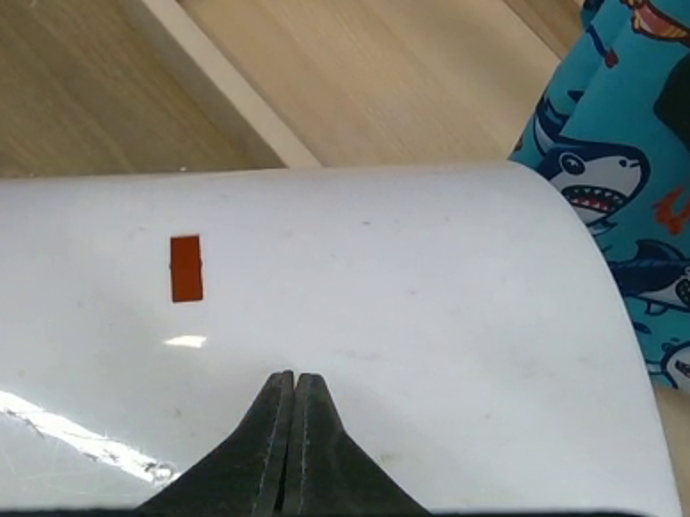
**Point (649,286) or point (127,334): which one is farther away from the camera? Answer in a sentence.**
Point (649,286) is the more distant one.

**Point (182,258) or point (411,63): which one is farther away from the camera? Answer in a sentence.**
Point (411,63) is the more distant one.

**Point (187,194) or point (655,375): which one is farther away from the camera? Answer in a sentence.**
Point (655,375) is the more distant one.

